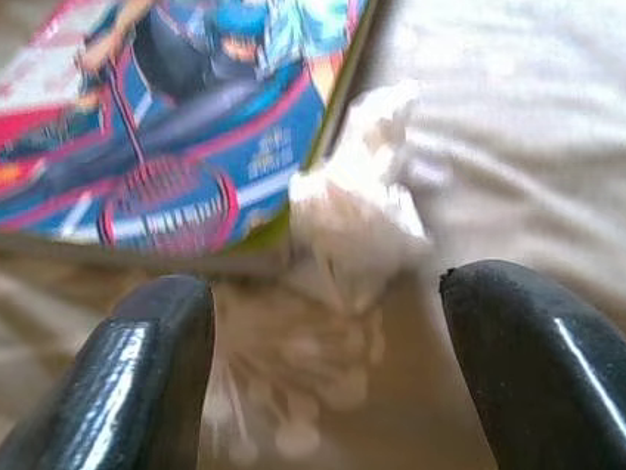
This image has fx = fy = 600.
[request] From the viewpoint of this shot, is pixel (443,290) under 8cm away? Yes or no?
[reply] no
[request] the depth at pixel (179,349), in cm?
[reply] 7.2
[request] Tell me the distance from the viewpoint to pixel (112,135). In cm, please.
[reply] 18.6
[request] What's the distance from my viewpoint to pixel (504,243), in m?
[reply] 0.138
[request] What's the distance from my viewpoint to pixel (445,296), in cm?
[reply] 12.9
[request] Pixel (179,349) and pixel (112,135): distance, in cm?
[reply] 13.0
